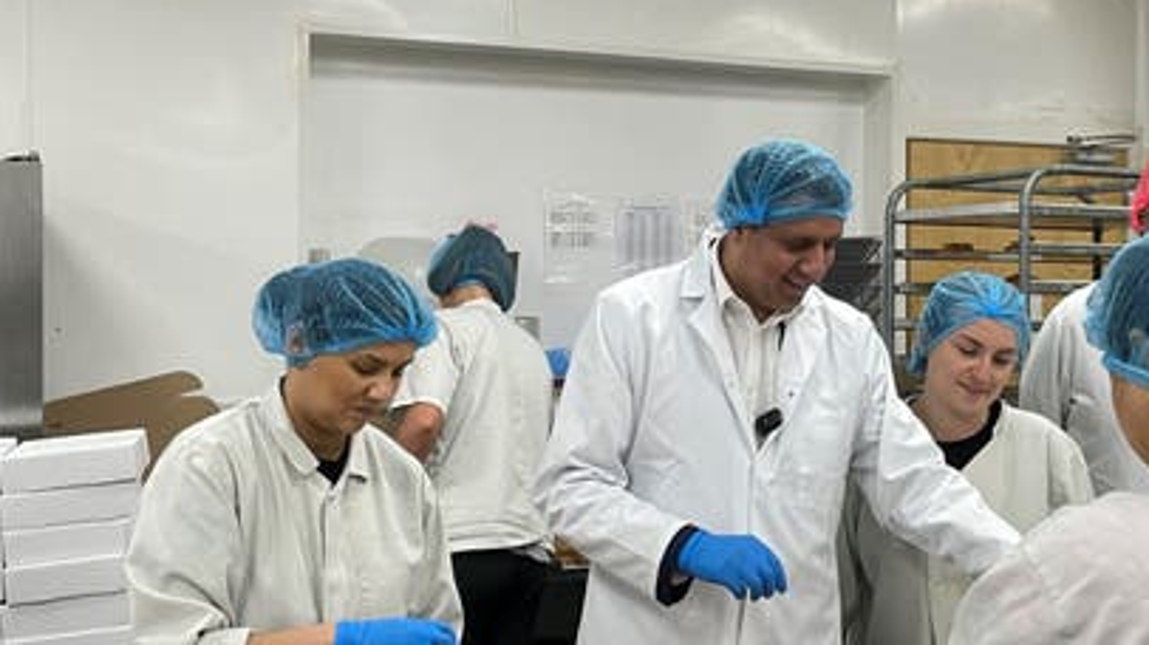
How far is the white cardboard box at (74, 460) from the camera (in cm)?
248.2
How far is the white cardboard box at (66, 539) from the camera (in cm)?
246.9
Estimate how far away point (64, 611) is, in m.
2.480
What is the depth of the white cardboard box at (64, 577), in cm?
246.1
